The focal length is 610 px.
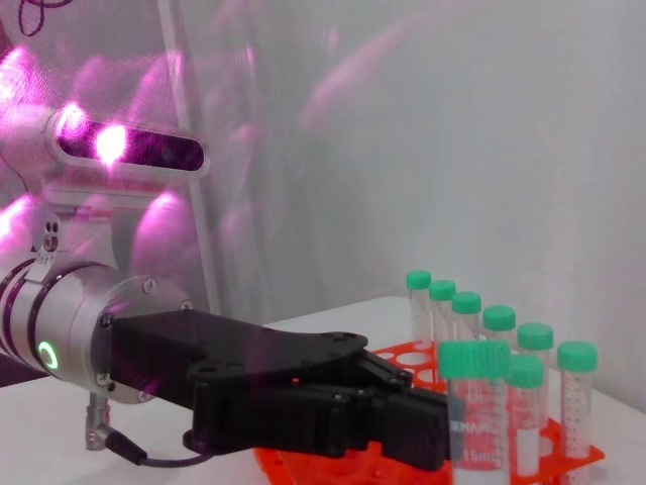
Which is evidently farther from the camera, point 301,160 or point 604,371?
point 301,160

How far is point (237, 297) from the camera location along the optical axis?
57.84 inches

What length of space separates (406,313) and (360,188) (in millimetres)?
201

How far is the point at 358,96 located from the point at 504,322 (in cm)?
48.8

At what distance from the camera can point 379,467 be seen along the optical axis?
0.372 meters

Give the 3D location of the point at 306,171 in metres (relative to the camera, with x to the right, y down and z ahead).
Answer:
(-0.039, -0.120, 1.006)

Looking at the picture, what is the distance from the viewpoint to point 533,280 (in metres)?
0.602

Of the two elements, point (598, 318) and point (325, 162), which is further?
point (325, 162)

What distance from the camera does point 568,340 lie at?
0.579 meters

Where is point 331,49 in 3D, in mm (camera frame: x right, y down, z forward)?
(3, -274, 860)

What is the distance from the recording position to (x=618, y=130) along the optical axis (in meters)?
0.491

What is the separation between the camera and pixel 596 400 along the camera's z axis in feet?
1.789

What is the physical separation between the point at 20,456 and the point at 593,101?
561 mm

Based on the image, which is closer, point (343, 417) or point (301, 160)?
point (343, 417)

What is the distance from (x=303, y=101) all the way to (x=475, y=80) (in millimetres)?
398

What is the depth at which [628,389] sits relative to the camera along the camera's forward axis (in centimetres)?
53.1

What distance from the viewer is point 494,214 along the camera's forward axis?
0.634 metres
